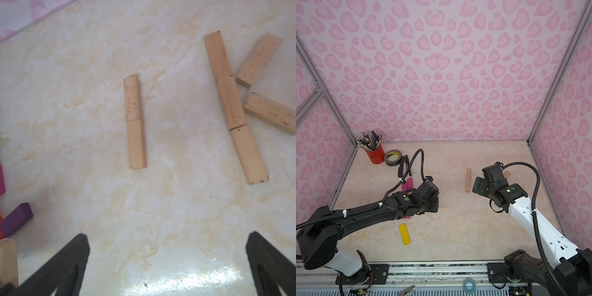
the K-shaped wood bars @ x=229, y=102 depth estimate (meters): 0.232
Distance (the K-shaped wood bars @ x=229, y=102, the spot at x=207, y=178) (meters): 0.108
z offset the spot at x=32, y=189 from the spot at x=207, y=178 (meters): 0.108
the spot at x=63, y=69 camera range (meters): 0.371
range the spot at x=66, y=195 to the spot at x=82, y=43 (meters): 0.290
sensor-to-spot at x=252, y=264 distance (meters): 0.084
the spot at x=66, y=195 range from camera (meters): 0.321
estimated depth of the spot at x=280, y=37 (meters): 0.235
